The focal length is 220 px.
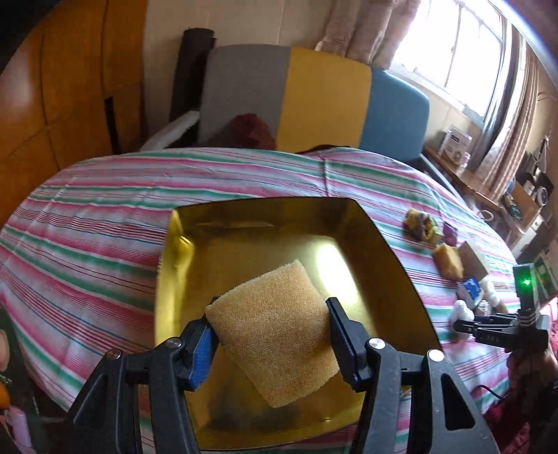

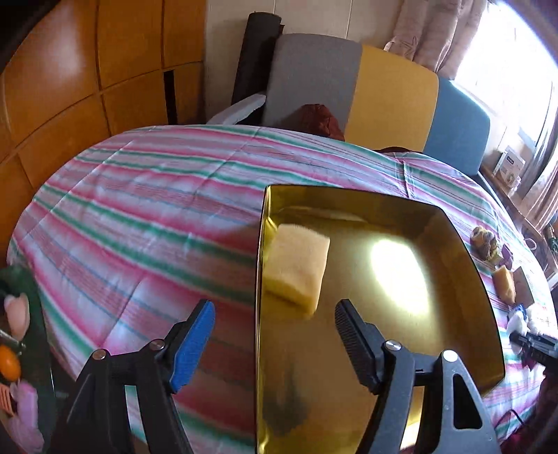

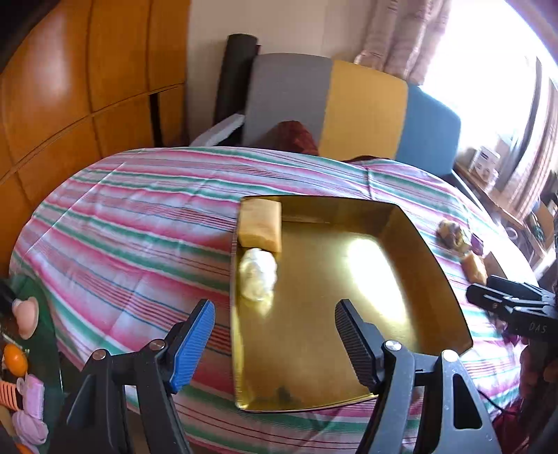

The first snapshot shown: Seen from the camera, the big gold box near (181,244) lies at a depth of 0.282 m.
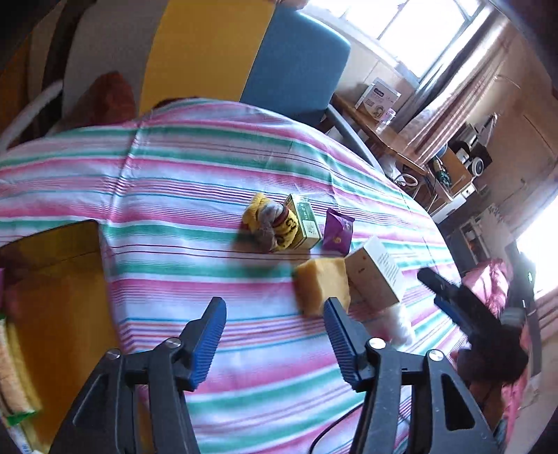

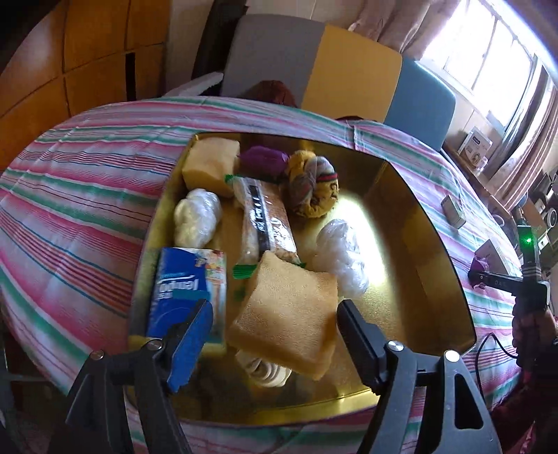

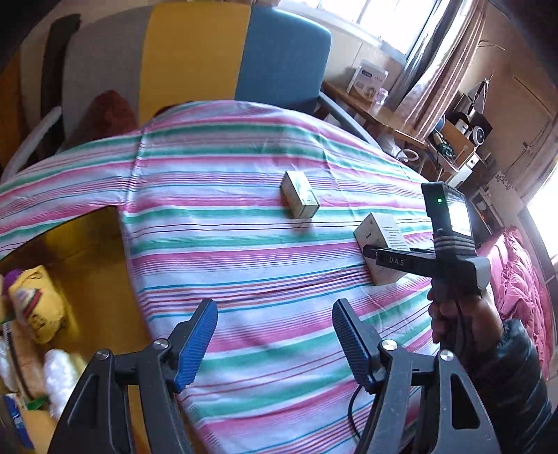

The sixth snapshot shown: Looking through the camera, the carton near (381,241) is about 0.272 m away.
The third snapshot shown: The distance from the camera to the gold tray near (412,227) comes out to 0.292 m.
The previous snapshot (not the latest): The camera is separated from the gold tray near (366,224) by 0.259 m.
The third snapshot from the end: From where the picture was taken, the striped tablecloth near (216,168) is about 0.299 m away.
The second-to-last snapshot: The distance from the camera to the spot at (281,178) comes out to 0.219 m.
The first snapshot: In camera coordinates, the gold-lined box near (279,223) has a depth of 0.331 m.
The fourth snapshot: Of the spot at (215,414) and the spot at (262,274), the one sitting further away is the spot at (262,274).
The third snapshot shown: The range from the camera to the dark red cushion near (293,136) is 0.849 m.
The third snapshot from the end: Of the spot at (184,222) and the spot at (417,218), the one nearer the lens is the spot at (184,222).
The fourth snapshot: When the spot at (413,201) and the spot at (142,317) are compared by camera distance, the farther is the spot at (413,201).
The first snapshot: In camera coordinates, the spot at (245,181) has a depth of 0.409 m.
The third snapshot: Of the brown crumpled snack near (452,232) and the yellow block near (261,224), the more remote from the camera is the brown crumpled snack.
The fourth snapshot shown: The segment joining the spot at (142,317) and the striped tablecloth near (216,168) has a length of 0.229 m.
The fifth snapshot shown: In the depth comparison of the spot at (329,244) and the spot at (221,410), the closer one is the spot at (221,410).
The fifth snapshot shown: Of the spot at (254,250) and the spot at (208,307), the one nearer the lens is the spot at (208,307).
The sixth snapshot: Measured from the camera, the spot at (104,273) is 0.184 m away.
